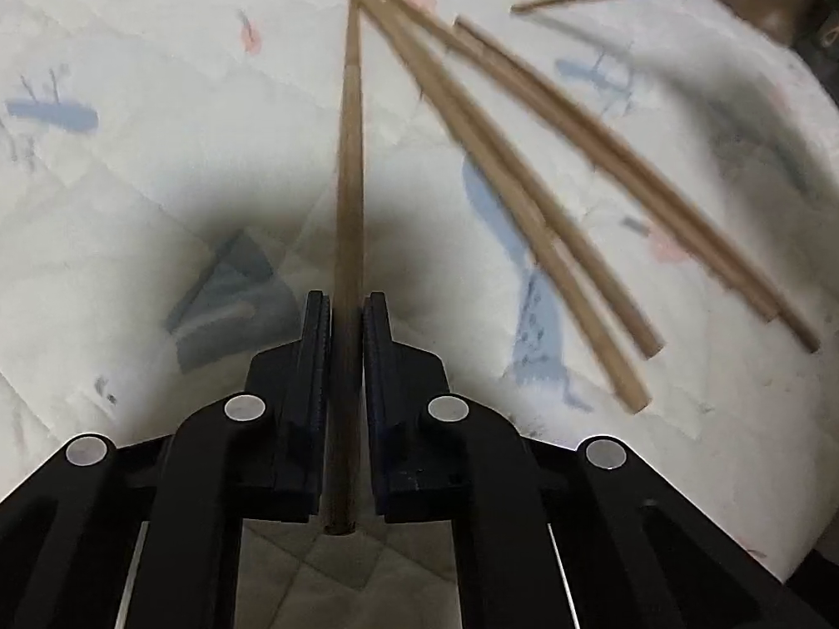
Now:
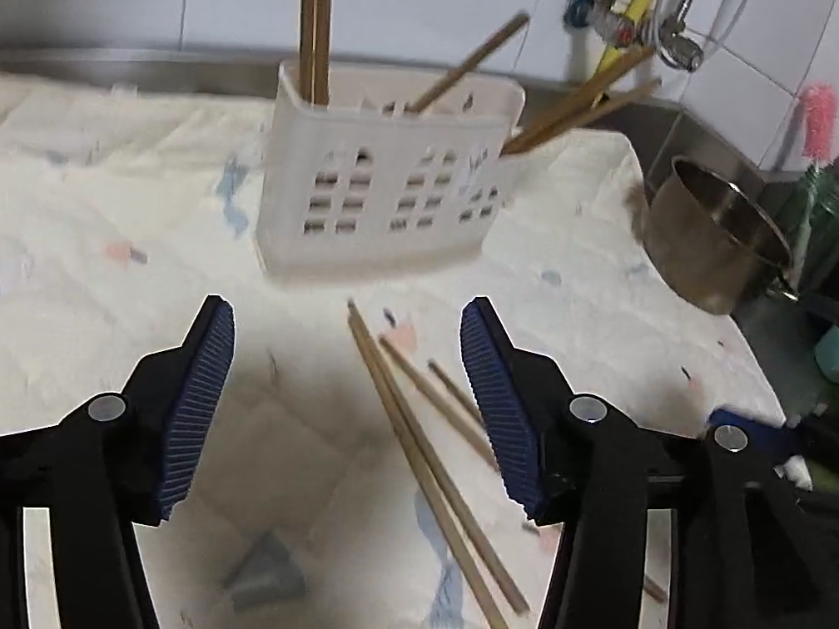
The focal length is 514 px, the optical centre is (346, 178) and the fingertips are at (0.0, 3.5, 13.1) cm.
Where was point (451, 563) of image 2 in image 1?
[533, 272]
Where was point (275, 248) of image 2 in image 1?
out of view
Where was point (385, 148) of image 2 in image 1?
out of view
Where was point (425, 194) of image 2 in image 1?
out of view
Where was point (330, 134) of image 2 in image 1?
out of view
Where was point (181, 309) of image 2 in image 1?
out of view
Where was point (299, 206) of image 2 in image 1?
out of view
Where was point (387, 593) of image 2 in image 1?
[439, 326]
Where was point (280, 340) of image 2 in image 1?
[257, 6]
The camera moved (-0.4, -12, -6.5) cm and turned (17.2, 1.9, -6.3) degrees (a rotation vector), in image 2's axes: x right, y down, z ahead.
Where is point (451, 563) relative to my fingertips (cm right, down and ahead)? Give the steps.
Same point in image 1: (533, 272)
Lens distortion: too large to triangulate
Depth by eye ~ 21.3 cm
Right of the camera ~ 5.6 cm
Down from the camera ~ 20.6 cm
Offset = (right, down, depth) - fingertips = (5.6, 20.6, 21.3) - (0.0, 3.5, 13.1) = (5.6, 17.1, 8.2) cm
Between the fingers? no
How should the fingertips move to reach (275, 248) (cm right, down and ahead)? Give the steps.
Same point in image 1: out of view, so can't triangulate
Depth by eye ~ 35.1 cm
Right of the camera ~ -5.0 cm
Down from the camera ~ 4.8 cm
Offset = (right, down, depth) - fingertips = (-5.0, 4.8, 35.1) - (0.0, 3.5, 13.1) = (-5.0, 1.3, 22.0) cm
Between the fingers? no
